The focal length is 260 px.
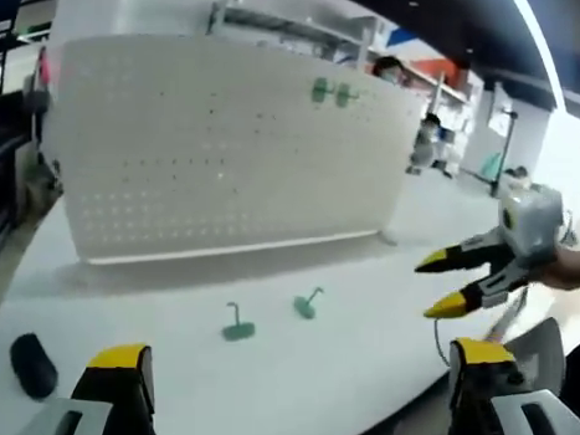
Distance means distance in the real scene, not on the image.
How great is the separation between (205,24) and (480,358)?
3051 mm

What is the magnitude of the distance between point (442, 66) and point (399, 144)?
442.7 cm

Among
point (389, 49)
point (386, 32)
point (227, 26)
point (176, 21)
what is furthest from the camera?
point (389, 49)

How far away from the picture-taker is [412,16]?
2483 mm

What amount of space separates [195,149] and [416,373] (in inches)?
18.22

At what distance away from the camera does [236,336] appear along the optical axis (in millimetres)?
322

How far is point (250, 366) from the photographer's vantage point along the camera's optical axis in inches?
11.25

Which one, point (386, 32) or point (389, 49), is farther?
point (389, 49)

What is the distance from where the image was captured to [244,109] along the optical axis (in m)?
0.381

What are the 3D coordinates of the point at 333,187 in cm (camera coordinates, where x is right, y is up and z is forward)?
(8.8, 6.2, 53.2)

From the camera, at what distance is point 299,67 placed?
15.04 inches

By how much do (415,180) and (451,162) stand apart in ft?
11.479

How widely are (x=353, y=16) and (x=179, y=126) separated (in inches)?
137.46

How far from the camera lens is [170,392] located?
0.747 feet

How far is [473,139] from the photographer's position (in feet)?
13.310

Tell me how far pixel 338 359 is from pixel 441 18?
3902 millimetres

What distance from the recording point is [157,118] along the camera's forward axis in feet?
1.076

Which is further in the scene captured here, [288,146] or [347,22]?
[347,22]

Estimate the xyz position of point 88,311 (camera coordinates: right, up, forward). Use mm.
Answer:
(-298, -135, 287)

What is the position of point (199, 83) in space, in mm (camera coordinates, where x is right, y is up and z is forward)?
(-132, 192, 331)

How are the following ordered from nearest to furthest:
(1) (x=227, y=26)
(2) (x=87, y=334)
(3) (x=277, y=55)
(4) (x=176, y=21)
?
1. (2) (x=87, y=334)
2. (3) (x=277, y=55)
3. (4) (x=176, y=21)
4. (1) (x=227, y=26)

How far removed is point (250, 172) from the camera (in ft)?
1.433

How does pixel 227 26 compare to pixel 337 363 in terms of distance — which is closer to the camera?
pixel 337 363
